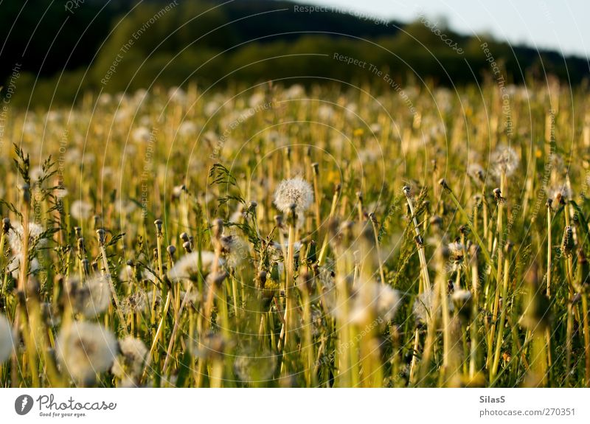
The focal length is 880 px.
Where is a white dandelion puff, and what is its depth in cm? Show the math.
Position in the image: (85, 350)
Edges: (56, 350), (116, 349)
Size in pixels = √((116 - 56)² + (350 - 349)²) = 60 px
True size ≈ 4.5 cm
Depth = focal length · true size / size in pixels = 880 · 4.5 / 60 = 66.0 cm
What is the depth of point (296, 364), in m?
0.728
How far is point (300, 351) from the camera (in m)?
0.748
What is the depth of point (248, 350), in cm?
71.2
